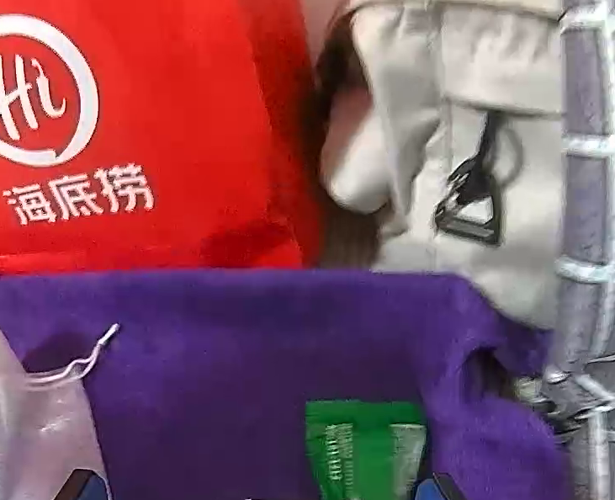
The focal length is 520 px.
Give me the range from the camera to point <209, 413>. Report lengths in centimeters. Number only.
24.4

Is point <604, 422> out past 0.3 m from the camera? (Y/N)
N.

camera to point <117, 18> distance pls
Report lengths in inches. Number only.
7.6

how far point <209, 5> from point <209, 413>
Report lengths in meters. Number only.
0.189

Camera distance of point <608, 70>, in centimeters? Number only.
13.8

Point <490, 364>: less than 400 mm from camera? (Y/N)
Y.

